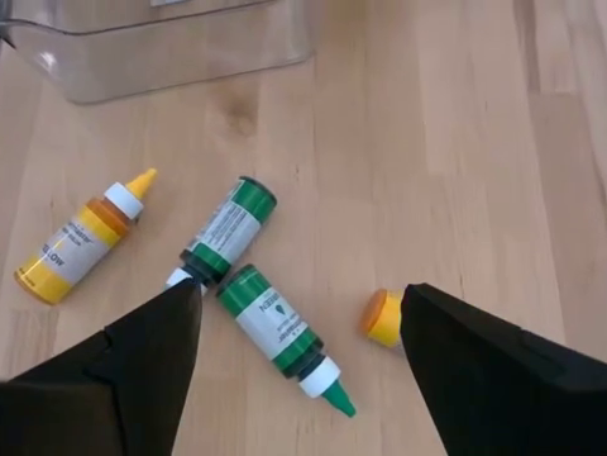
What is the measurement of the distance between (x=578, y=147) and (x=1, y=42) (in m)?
0.510

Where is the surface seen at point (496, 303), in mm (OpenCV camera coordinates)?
(144, 57, 323)

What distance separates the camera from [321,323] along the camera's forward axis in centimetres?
30.4

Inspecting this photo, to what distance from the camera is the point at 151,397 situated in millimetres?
70

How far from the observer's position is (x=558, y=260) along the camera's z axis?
337mm

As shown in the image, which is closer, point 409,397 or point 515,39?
point 409,397

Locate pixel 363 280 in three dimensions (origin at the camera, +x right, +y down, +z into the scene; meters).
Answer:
(0.044, 0.040, 0.316)

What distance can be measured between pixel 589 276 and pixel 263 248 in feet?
0.829

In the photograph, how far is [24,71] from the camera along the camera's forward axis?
1.094ft

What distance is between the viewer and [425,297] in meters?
0.095

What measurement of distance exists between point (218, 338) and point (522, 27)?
0.388 meters

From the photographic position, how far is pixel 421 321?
0.095 m

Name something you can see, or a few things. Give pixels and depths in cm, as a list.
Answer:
- yellow bottle (85,241): 27.0 cm

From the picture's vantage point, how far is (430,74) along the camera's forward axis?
373 mm

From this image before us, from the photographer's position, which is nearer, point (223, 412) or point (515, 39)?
point (223, 412)

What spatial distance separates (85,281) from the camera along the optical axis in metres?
0.293

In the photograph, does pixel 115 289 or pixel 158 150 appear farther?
pixel 158 150

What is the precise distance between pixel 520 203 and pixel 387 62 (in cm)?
16.3
